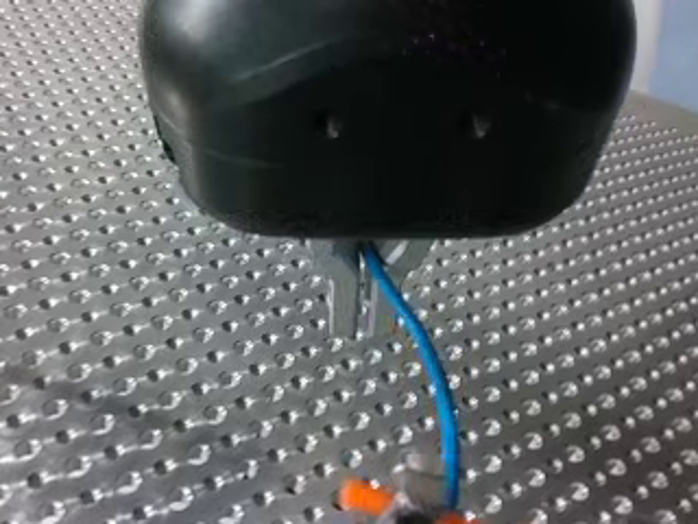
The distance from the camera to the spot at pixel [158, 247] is 343 millimeters.
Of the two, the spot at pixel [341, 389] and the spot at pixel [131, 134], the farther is the spot at pixel [131, 134].
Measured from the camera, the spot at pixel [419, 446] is 290 millimeters away.
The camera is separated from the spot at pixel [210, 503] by 245 millimeters.
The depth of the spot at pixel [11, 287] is 298 millimeters.
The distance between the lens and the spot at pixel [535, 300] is 391 millimeters.
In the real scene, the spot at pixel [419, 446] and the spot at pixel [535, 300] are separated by 140 millimeters, point to point.
